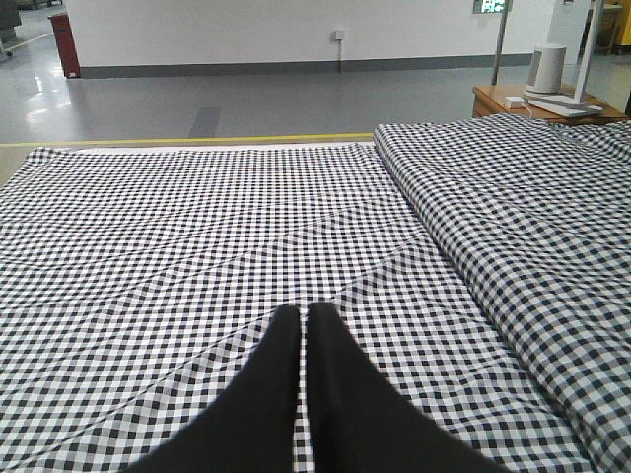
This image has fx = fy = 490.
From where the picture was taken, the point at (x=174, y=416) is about 63.0 centimeters away.
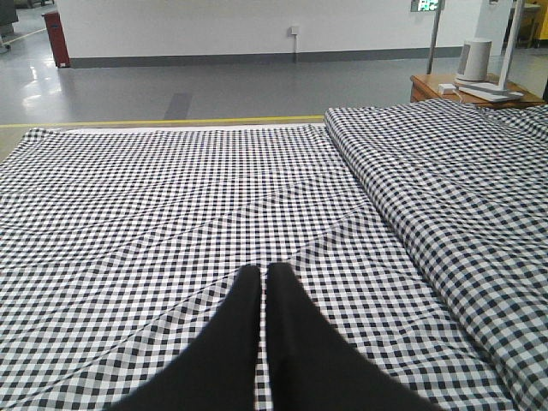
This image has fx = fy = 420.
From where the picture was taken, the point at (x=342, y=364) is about 7.1 centimeters away.
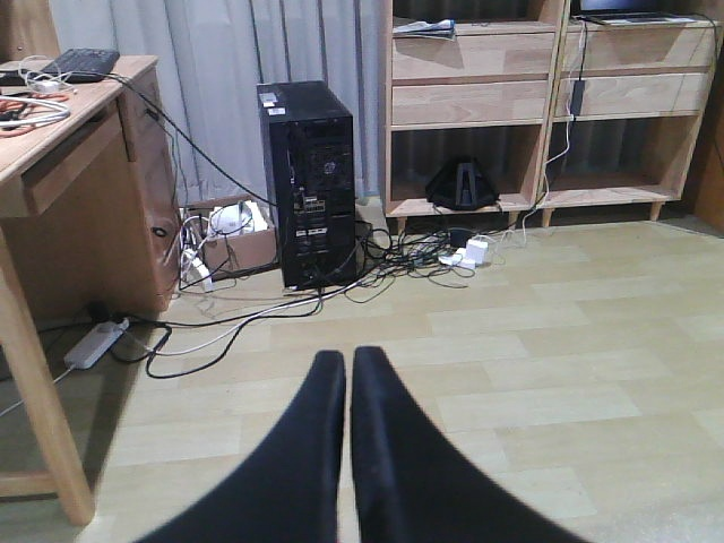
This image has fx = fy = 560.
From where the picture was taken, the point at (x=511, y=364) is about 153.9 centimeters away.
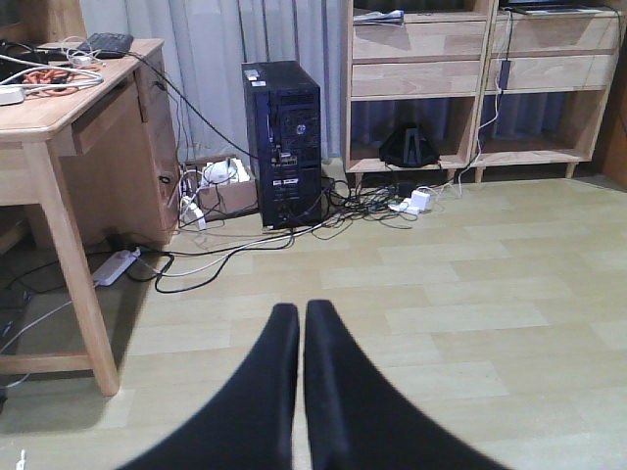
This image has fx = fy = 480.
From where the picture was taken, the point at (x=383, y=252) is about 186.2 centimeters away.
